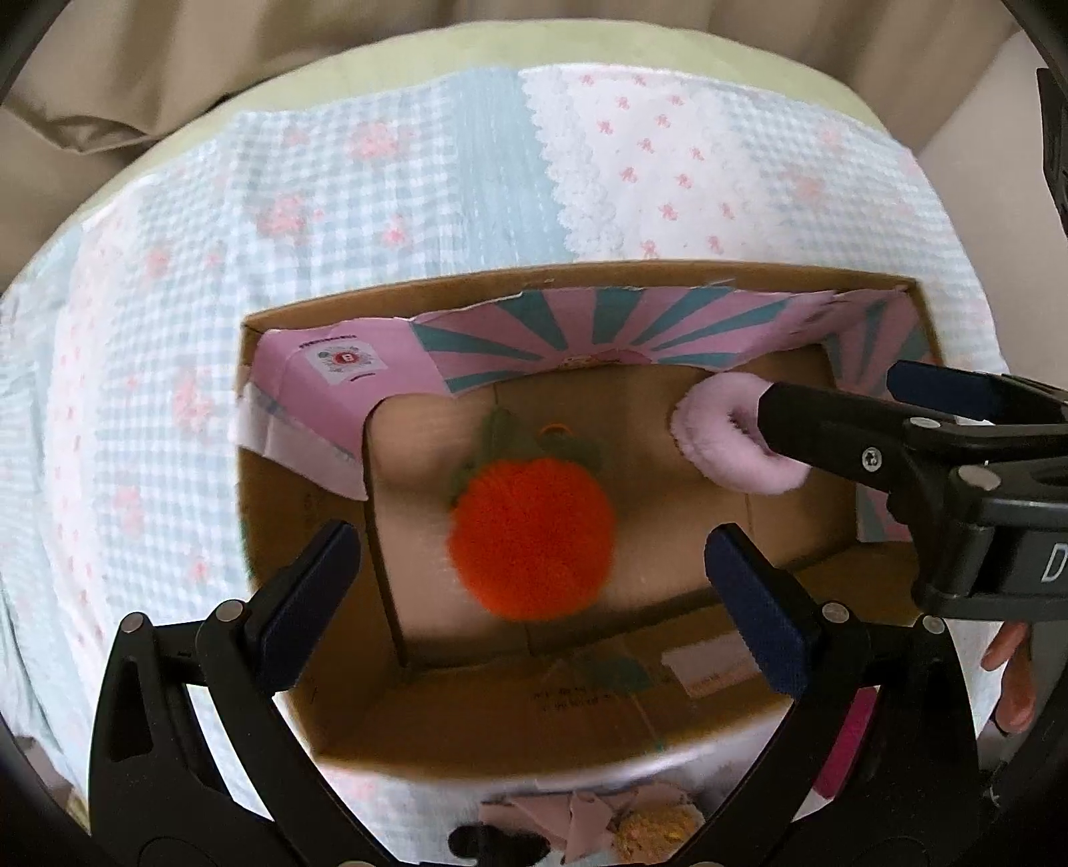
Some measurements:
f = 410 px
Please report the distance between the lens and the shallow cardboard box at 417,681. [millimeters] ~168 millimeters
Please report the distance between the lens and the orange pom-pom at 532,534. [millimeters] ~158 millimeters
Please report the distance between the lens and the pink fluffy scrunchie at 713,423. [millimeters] ~175 millimeters
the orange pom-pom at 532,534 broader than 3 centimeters yes
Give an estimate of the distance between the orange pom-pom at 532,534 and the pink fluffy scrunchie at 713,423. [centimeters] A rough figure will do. ~9 centimeters
